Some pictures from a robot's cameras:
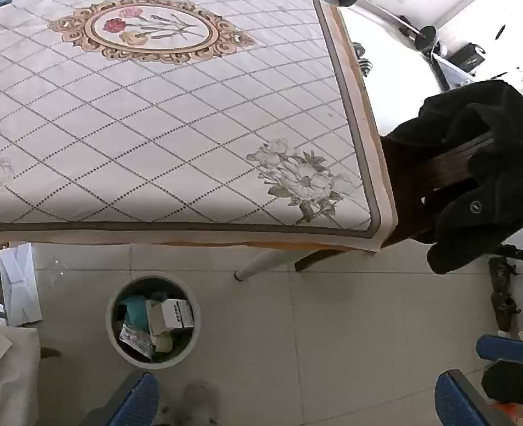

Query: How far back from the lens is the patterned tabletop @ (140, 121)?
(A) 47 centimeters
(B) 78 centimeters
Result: (A) 47 centimeters
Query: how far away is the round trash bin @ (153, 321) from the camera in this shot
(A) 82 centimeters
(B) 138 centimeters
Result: (A) 82 centimeters
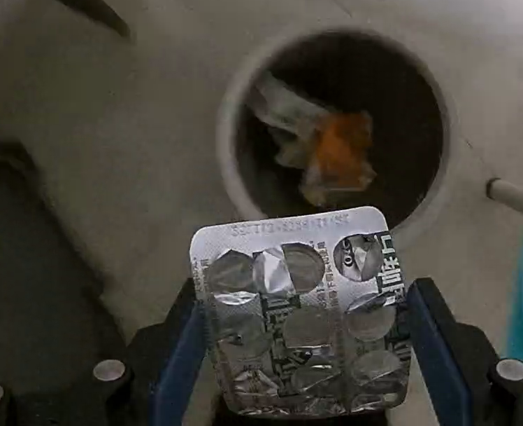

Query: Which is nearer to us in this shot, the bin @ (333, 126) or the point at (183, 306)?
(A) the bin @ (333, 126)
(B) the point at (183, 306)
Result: (B) the point at (183, 306)
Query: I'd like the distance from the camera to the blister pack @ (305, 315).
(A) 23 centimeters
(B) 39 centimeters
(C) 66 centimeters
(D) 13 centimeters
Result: (D) 13 centimeters
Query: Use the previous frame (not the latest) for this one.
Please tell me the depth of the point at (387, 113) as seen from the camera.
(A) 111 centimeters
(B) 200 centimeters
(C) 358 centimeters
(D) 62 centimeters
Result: (B) 200 centimeters
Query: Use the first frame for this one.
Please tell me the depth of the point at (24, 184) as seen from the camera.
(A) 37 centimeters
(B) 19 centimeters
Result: (A) 37 centimeters
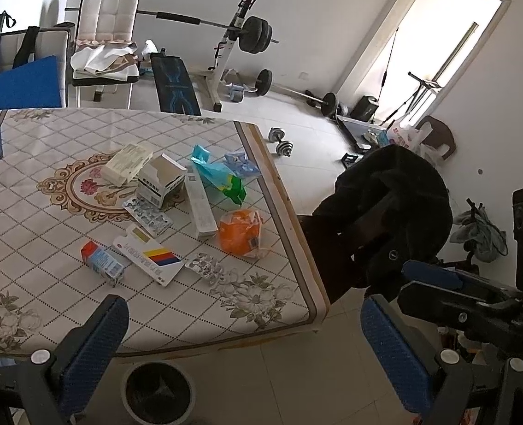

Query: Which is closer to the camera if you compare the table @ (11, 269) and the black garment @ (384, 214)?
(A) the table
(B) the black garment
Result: (A) the table
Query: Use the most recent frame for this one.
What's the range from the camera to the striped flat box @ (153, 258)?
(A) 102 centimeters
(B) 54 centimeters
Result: (B) 54 centimeters
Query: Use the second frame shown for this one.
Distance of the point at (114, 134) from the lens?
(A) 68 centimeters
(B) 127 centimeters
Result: (A) 68 centimeters
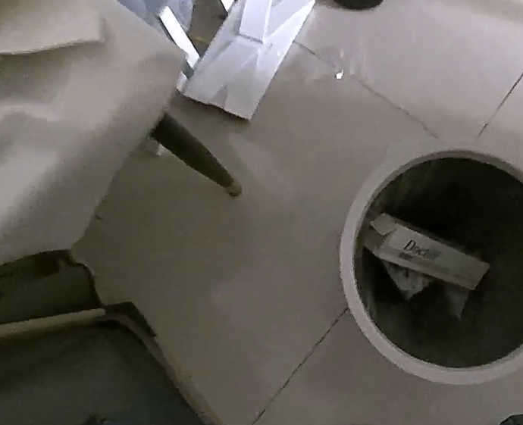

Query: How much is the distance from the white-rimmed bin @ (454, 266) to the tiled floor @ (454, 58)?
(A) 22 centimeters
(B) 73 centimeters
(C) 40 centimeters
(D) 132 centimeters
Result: (C) 40 centimeters
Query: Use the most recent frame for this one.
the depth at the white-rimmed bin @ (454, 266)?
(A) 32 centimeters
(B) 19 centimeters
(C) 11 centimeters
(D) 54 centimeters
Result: (D) 54 centimeters
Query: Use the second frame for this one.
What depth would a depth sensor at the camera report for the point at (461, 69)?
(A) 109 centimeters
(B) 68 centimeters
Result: (B) 68 centimeters
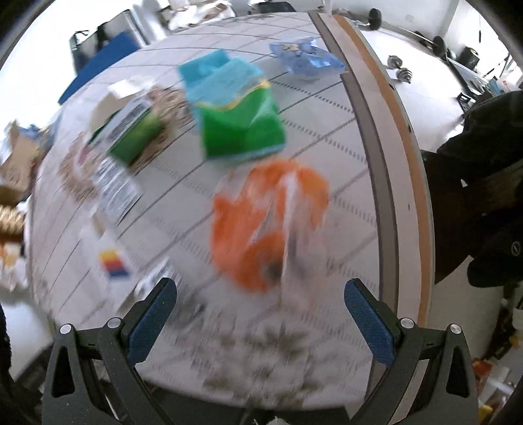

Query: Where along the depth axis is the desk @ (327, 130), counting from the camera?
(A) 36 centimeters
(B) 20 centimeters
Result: (B) 20 centimeters
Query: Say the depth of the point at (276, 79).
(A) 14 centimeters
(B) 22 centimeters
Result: (B) 22 centimeters
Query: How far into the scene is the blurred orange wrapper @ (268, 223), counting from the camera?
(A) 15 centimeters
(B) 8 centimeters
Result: (A) 15 centimeters
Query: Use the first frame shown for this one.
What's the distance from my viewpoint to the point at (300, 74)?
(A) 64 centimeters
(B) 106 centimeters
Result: (A) 64 centimeters
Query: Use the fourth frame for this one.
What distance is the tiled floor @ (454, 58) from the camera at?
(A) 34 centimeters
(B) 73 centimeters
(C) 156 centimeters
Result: (B) 73 centimeters
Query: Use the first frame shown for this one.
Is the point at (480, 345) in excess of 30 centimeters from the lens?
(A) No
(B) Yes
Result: (A) No
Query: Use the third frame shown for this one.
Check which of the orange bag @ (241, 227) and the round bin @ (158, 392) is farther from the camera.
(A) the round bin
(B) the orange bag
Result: (A) the round bin
